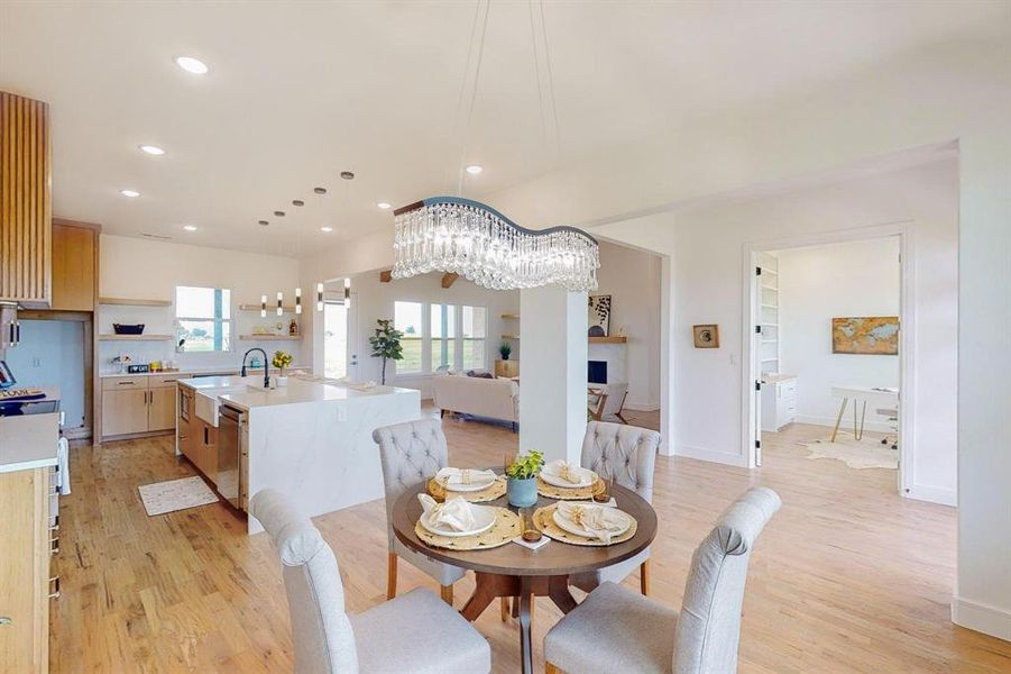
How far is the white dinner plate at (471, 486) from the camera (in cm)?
207.4
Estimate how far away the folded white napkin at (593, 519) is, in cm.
170.3
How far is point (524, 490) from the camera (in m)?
1.92
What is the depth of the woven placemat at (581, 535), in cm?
166.6
